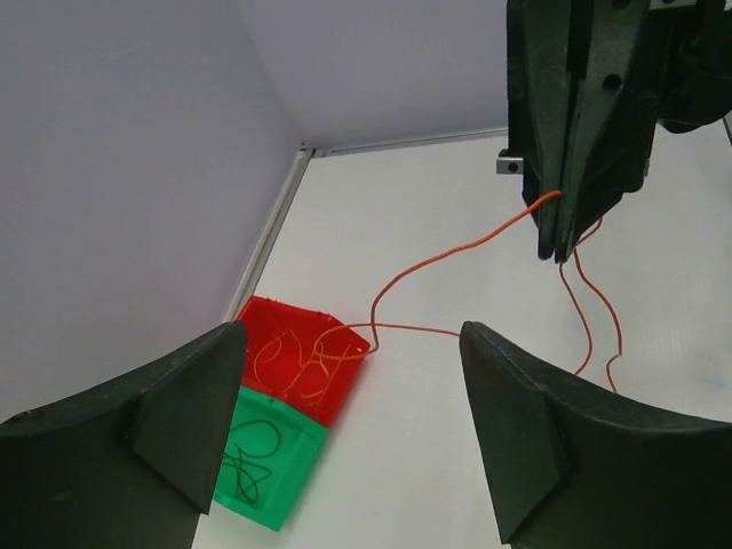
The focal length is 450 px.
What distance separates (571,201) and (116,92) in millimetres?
583

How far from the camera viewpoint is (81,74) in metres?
0.517

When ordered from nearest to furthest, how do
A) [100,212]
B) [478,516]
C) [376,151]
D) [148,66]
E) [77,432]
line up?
[77,432] → [478,516] → [100,212] → [148,66] → [376,151]

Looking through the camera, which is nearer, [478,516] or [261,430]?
[478,516]

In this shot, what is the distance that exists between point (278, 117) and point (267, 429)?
60.8cm

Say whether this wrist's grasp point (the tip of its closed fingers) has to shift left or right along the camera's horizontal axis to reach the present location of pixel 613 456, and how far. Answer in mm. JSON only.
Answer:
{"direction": "right", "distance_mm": 37}

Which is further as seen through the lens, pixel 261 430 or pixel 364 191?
pixel 364 191

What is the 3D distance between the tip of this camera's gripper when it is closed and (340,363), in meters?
0.426

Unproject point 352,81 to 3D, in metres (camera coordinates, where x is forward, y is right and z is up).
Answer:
(0.840, -0.031, 0.375)

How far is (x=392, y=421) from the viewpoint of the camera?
21.41 inches

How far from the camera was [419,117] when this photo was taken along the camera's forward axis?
0.872 metres

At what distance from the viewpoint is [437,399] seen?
0.542 metres

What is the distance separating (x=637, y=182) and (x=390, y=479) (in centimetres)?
40.4

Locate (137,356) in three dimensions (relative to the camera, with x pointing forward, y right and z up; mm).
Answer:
(593, -309, -101)

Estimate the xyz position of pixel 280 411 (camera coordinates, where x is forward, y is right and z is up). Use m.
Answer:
(0.517, -0.102, -0.151)

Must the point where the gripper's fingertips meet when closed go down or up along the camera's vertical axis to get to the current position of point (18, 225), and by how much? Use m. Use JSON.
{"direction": "up", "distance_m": 0.073}

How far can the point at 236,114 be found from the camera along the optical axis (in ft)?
2.539

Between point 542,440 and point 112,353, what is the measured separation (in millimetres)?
597

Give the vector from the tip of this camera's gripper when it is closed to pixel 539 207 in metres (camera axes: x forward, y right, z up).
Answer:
(0.049, 0.081, 0.049)

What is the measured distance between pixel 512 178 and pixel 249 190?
1.506 feet

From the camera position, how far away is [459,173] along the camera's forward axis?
766 mm

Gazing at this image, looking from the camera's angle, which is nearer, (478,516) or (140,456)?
(140,456)

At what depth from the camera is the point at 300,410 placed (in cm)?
52.4

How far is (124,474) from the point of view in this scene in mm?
76

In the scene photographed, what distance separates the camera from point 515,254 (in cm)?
63.1

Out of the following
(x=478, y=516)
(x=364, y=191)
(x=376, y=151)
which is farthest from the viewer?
(x=376, y=151)
